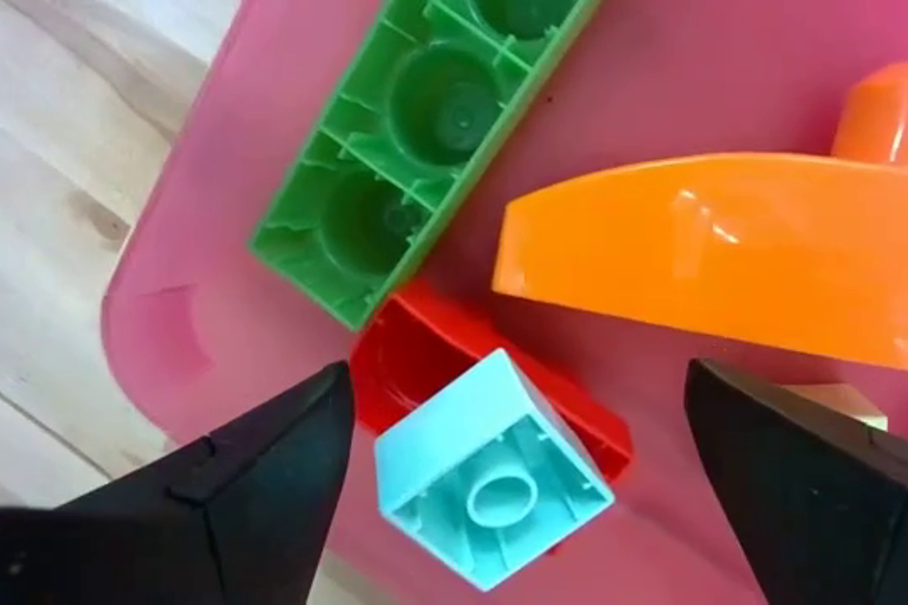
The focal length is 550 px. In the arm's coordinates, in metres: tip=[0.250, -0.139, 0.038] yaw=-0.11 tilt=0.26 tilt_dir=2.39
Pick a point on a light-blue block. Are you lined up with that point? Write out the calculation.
Light-blue block: at (493, 471)
Where the gripper would land: (534, 393)
Offset right in the picture ≈ -0.004 m
Offset up in the picture ≈ -0.007 m
Picture right, in the arm's axes = (cos(yaw), sin(yaw)) = (cos(-0.11), sin(-0.11)) = (0.994, -0.110)
Picture up, in the arm's axes = (-sin(yaw), cos(yaw)) = (0.110, 0.994)
Move = offset right * picture right + offset up * picture up = -0.004 * (0.994, -0.110) + (-0.007) * (0.110, 0.994) = (-0.005, -0.007) m
Target = tip + move = (0.250, -0.139) + (-0.005, -0.007) = (0.245, -0.146) m
Length of the move = sqrt((-0.005)^2 + (-0.007)^2) = 0.009 m
Lined up (within 0.02 m)? 0.009 < 0.02, so yes
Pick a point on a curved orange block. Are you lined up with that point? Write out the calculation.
Curved orange block: at (754, 252)
Where the gripper would land: (534, 393)
Offset right in the picture ≈ 0.041 m
Offset up in the picture ≈ 0.028 m
Picture right, in the arm's axes = (cos(yaw), sin(yaw)) = (cos(-0.11), sin(-0.11)) = (0.994, -0.110)
Picture up, in the arm's axes = (-sin(yaw), cos(yaw)) = (0.110, 0.994)
Move = offset right * picture right + offset up * picture up = 0.041 * (0.994, -0.110) + 0.028 * (0.110, 0.994) = (0.044, 0.023) m
Target = tip + move = (0.250, -0.139) + (0.044, 0.023) = (0.294, -0.116) m
Length of the move = sqrt(0.044^2 + 0.023^2) = 0.050 m
Lined up (within 0.02 m)? 0.050 >= 0.02, so no
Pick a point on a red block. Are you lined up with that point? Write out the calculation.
Red block: at (409, 363)
Where the gripper would land: (534, 393)
Offset right in the picture ≈ -0.028 m
Offset up in the picture ≈ 0.002 m
Picture right, in the arm's axes = (cos(yaw), sin(yaw)) = (cos(-0.11), sin(-0.11)) = (0.994, -0.110)
Picture up, in the arm's axes = (-sin(yaw), cos(yaw)) = (0.110, 0.994)
Move = offset right * picture right + offset up * picture up = -0.028 * (0.994, -0.110) + 0.002 * (0.110, 0.994) = (-0.028, 0.005) m
Target = tip + move = (0.250, -0.139) + (-0.028, 0.005) = (0.222, -0.134) m
Length of the move = sqrt((-0.028)^2 + 0.005^2) = 0.028 m
Lined up (within 0.02 m)? 0.028 >= 0.02, so no
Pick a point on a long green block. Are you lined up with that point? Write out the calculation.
Long green block: at (417, 143)
Where the gripper would land: (534, 393)
Offset right in the picture ≈ -0.029 m
Offset up in the picture ≈ 0.049 m
Picture right, in the arm's axes = (cos(yaw), sin(yaw)) = (cos(-0.11), sin(-0.11)) = (0.994, -0.110)
Picture up, in the arm's axes = (-sin(yaw), cos(yaw)) = (0.110, 0.994)
Move = offset right * picture right + offset up * picture up = -0.029 * (0.994, -0.110) + 0.049 * (0.110, 0.994) = (-0.023, 0.052) m
Target = tip + move = (0.250, -0.139) + (-0.023, 0.052) = (0.227, -0.087) m
Length of the move = sqrt((-0.023)^2 + 0.052^2) = 0.057 m
Lined up (within 0.02 m)? 0.057 >= 0.02, so no
